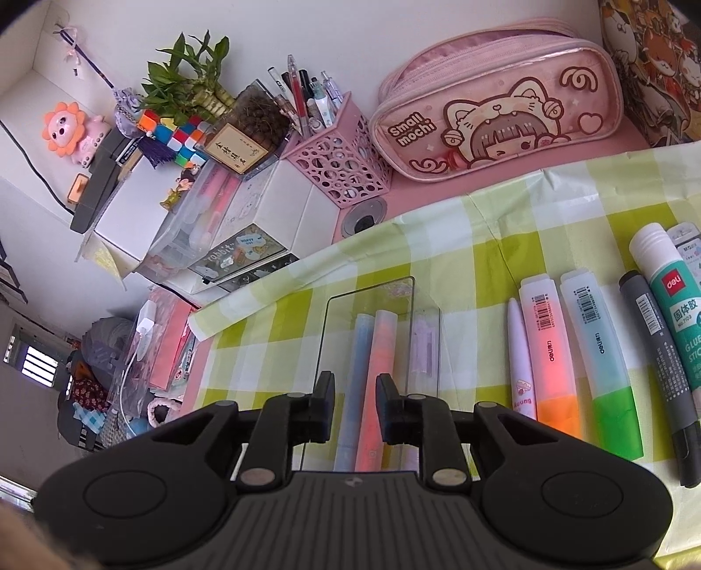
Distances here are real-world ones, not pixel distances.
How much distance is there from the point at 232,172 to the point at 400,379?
0.980ft

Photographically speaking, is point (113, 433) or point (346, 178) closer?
point (346, 178)

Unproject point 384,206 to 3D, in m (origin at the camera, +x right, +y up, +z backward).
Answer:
(0.033, 0.102, -0.330)

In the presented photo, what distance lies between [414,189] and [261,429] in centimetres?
29.3

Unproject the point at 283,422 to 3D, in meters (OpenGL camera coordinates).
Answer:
(-0.018, -0.030, -0.078)

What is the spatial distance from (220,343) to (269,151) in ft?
0.834

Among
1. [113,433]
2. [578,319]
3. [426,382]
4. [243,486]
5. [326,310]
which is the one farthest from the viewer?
[113,433]

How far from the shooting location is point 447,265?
0.812ft

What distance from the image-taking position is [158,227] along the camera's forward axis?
0.317 meters

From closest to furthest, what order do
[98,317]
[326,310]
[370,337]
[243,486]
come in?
1. [243,486]
2. [370,337]
3. [326,310]
4. [98,317]

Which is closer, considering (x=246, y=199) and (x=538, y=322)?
(x=538, y=322)

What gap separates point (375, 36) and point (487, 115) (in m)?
0.140

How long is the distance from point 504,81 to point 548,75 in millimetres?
37

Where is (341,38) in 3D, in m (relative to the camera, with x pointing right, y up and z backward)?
(-0.011, 0.260, -0.241)

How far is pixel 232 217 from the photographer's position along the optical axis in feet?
1.047

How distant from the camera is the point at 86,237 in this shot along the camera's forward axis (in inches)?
10.13

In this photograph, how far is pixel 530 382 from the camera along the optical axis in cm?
16.0

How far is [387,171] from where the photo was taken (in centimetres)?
34.0

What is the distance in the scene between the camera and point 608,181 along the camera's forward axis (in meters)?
0.169

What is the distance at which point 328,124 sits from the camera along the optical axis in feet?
0.887

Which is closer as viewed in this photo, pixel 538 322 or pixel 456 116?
pixel 538 322

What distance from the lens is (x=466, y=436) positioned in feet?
0.280

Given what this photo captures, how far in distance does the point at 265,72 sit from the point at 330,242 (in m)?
0.210
